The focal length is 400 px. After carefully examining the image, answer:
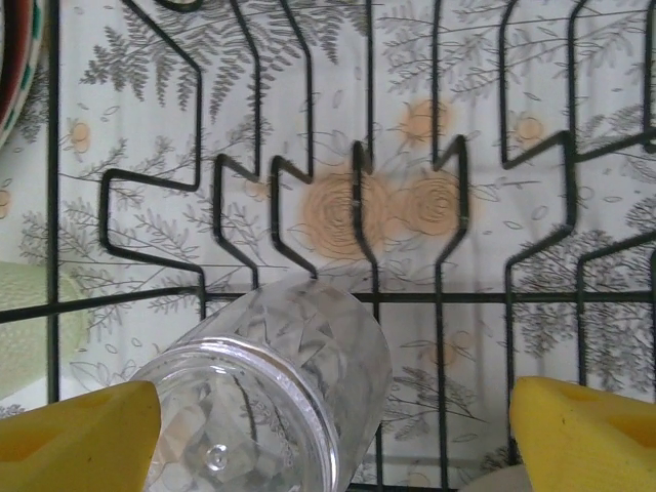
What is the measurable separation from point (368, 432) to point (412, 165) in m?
0.115

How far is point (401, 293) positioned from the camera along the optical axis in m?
0.185

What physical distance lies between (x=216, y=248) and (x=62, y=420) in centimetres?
13.4

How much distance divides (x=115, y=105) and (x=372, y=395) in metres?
0.198

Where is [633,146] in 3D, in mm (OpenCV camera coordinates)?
(129, -42, 168)

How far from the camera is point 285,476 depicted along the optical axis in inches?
3.97

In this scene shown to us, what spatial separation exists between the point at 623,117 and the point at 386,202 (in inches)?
4.19

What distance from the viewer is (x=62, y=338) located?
0.642 ft

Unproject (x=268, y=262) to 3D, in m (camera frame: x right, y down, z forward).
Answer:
(-0.031, 0.008, 0.196)

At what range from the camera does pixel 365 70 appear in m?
0.189

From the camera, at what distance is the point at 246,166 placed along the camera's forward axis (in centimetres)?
19.9

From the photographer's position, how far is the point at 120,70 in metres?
0.213

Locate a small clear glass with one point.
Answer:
[261,400]

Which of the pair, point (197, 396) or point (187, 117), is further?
point (187, 117)

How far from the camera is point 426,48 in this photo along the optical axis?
18.5 cm

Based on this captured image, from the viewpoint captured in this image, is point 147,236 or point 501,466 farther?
point 147,236

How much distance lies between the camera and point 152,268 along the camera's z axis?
0.681 ft

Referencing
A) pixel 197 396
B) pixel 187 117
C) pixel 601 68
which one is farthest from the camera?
pixel 187 117
